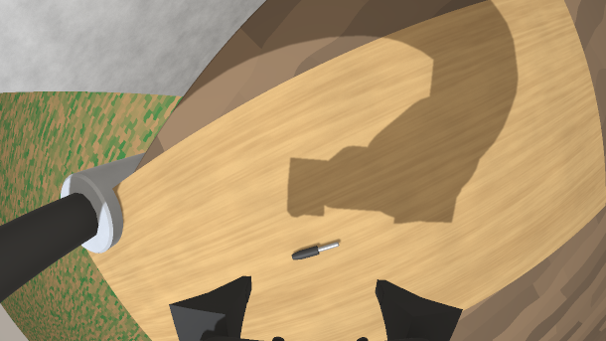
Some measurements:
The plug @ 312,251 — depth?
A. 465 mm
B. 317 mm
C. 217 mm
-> C. 217 mm
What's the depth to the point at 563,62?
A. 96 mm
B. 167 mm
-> B. 167 mm
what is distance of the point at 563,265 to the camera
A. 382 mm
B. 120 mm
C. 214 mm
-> C. 214 mm
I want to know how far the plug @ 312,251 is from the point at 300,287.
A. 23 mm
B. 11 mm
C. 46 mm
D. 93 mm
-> C. 46 mm
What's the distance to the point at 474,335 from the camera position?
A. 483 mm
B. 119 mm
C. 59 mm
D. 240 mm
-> D. 240 mm
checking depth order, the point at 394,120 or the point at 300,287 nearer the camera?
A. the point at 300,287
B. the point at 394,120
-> B. the point at 394,120
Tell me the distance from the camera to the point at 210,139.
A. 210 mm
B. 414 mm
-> A. 210 mm
